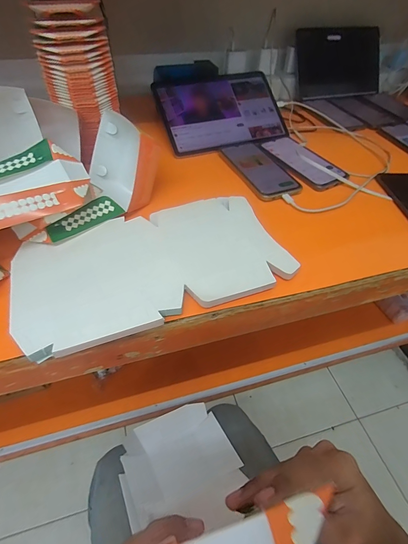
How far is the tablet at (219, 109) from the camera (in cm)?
61.6
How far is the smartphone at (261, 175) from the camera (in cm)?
54.9
